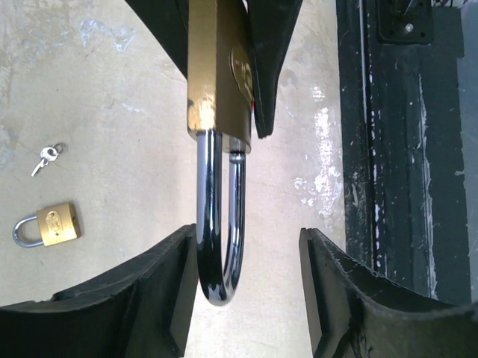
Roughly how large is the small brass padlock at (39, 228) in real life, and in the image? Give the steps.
Actual size: about 6.4 cm
Endpoints: (13, 235), (77, 219)
Apparent size = sqrt((77 - 13)^2 + (235 - 219)^2) = 66 px
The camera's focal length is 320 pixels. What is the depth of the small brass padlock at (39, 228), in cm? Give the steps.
Distance = focal length * actual size / apparent size = 320 * 6.4 / 66 = 31.0 cm
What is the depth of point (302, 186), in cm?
36.2
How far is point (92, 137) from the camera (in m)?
0.338
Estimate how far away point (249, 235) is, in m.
0.348
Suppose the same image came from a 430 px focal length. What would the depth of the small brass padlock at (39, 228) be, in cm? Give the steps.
Distance = focal length * actual size / apparent size = 430 * 6.4 / 66 = 41.7 cm
